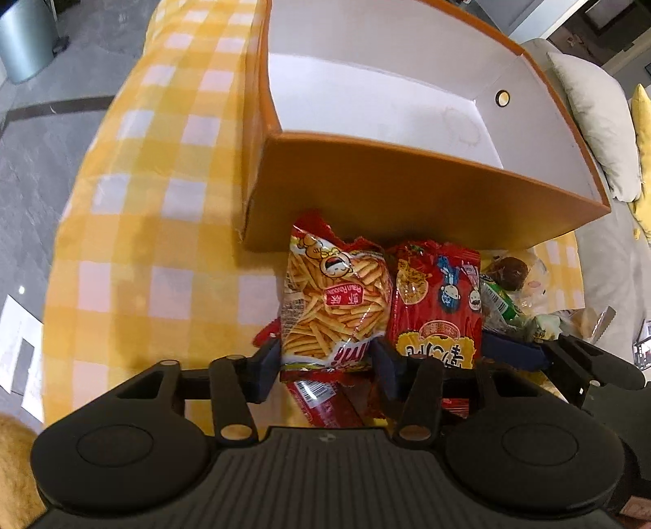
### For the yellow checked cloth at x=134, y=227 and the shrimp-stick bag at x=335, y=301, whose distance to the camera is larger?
The yellow checked cloth, I'd say.

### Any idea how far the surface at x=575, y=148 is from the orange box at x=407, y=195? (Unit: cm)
The distance is about 23.6 cm.

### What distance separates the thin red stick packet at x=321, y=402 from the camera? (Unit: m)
Depth: 0.167 m.

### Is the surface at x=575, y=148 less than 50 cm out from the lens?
Yes.

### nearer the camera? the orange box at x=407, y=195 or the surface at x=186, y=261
It's the orange box at x=407, y=195.

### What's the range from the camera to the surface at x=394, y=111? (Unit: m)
It's 0.270 m away.

